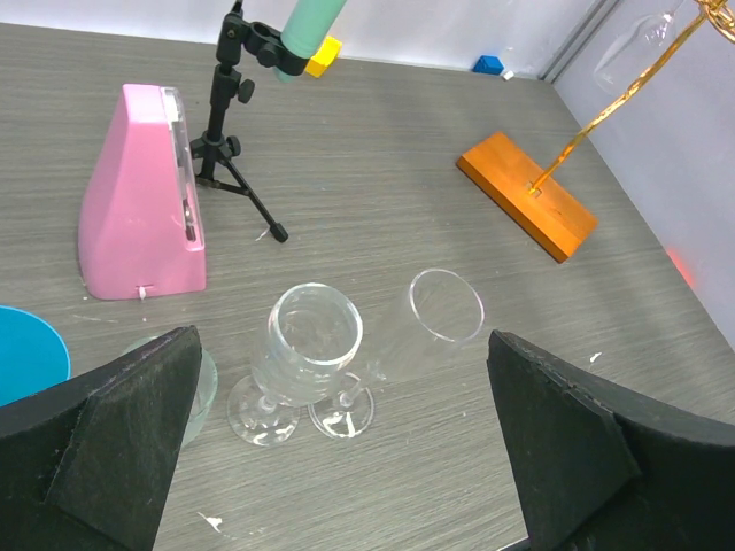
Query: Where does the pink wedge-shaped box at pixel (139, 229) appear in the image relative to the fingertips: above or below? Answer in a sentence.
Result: The pink wedge-shaped box at pixel (139, 229) appears above the fingertips in the image.
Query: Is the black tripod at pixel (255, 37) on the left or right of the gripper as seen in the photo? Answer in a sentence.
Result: To bring the tool in line with the black tripod at pixel (255, 37), nudge it left.
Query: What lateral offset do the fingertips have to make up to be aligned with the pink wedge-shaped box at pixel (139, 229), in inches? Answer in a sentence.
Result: Measured left/right from the fingertips, the pink wedge-shaped box at pixel (139, 229) sits 6.6 in to the left.
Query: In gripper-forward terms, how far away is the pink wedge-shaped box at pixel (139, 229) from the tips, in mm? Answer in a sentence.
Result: The approach depth from the fingertips to the pink wedge-shaped box at pixel (139, 229) is about 204 mm.
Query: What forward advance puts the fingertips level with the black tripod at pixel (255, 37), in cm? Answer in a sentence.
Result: The black tripod at pixel (255, 37) lies ahead of the gripper tips, along the gripper axis, by 33.0 cm.
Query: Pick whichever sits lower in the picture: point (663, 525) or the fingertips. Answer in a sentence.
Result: Point (663, 525) is lower in the picture.
